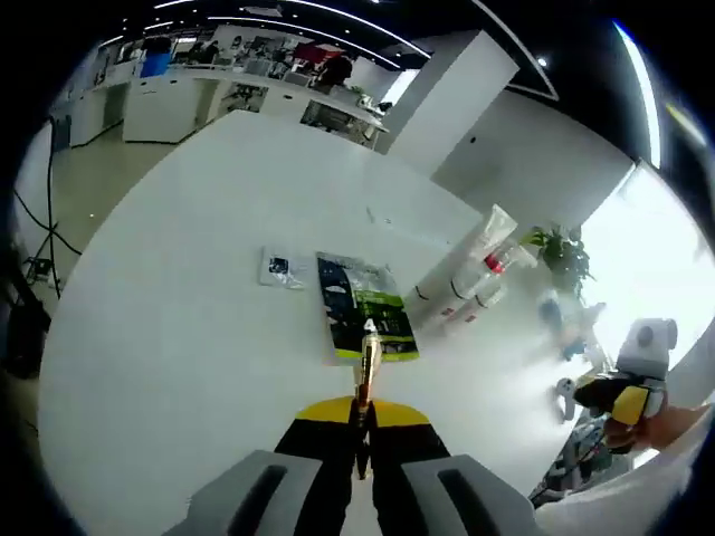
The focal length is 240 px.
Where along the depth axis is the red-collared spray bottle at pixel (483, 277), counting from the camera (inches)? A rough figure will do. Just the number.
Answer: 10
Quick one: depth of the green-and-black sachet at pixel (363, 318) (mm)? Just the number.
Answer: 274
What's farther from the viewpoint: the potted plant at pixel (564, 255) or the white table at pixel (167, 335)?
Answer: potted plant
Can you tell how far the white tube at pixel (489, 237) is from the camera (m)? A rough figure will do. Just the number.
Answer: 0.24
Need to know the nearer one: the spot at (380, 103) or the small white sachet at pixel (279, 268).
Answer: small white sachet at pixel (279, 268)
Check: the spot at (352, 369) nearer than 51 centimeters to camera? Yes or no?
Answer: Yes.
